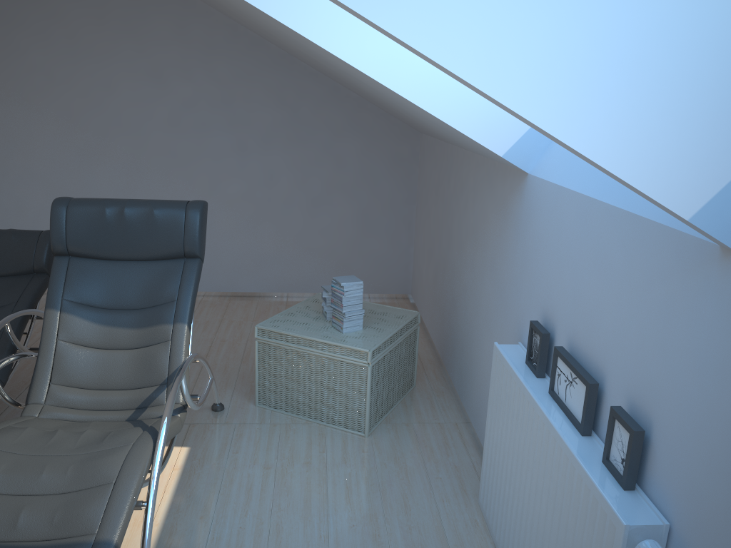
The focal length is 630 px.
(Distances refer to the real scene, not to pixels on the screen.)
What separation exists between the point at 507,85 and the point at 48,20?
4.97m

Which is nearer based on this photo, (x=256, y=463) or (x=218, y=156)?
(x=256, y=463)

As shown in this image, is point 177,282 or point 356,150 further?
point 356,150

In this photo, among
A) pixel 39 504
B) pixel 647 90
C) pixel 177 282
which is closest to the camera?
pixel 647 90

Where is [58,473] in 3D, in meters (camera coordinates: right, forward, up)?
(-1.05, 2.17, -0.68)

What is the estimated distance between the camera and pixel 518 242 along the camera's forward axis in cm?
280

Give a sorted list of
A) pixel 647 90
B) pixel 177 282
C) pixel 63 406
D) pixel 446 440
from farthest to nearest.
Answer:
1. pixel 446 440
2. pixel 177 282
3. pixel 63 406
4. pixel 647 90

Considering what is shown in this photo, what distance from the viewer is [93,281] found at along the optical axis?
308 cm

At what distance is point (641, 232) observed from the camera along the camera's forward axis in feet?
5.74

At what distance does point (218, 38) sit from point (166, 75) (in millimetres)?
516

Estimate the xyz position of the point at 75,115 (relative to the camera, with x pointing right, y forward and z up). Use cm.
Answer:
(-239, 521, 131)

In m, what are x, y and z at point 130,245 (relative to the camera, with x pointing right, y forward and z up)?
(-1.16, 3.13, 0.14)

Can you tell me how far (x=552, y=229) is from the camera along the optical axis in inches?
94.7

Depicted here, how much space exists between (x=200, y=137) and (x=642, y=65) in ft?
15.1

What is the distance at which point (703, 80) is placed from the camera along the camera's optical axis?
1246 mm

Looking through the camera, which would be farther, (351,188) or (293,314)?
(351,188)

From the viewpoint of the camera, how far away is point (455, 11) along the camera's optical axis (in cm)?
118

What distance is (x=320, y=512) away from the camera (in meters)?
2.82

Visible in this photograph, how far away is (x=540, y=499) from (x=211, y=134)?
4177 mm

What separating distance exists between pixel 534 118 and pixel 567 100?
0.07 meters

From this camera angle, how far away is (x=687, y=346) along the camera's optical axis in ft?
5.01

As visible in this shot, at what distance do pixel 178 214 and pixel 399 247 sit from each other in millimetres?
2870

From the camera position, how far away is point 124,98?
5.20m
